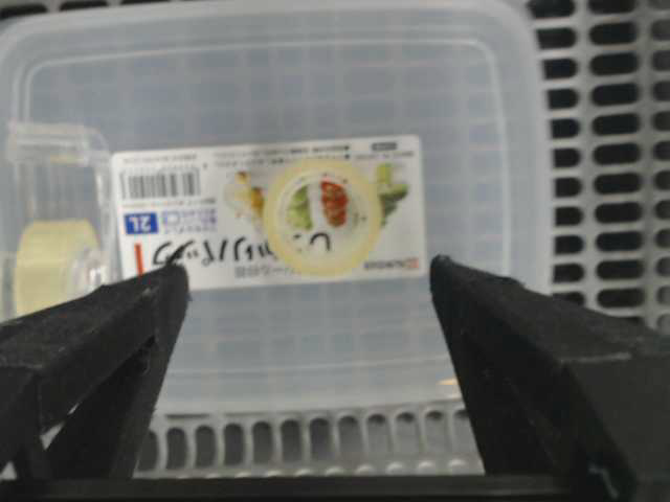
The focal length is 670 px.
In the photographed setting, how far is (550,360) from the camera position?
0.096 meters

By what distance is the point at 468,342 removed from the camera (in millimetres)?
141

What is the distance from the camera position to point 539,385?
0.100 metres

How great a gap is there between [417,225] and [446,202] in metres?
0.014

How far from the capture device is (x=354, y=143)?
0.807 ft

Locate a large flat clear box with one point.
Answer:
[314, 335]

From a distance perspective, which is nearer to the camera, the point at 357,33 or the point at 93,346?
the point at 93,346

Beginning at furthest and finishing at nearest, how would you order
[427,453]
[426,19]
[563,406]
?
[427,453] > [426,19] > [563,406]

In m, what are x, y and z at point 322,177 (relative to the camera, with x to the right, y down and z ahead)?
(0.000, -0.026, 0.247)

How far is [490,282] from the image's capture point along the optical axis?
13.5 centimetres

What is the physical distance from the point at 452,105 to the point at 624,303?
0.505 feet

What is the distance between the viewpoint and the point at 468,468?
11.68 inches

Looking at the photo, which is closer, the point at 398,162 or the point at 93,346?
the point at 93,346

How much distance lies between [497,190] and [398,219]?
0.126 ft

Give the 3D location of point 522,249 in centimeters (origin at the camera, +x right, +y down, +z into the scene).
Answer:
(7.5, 0.1, 25.0)

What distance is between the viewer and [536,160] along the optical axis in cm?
24.6

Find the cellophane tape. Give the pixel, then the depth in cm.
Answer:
(52, 246), 21.9 cm

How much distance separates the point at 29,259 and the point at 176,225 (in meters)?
0.054

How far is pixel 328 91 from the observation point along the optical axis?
24.4 cm
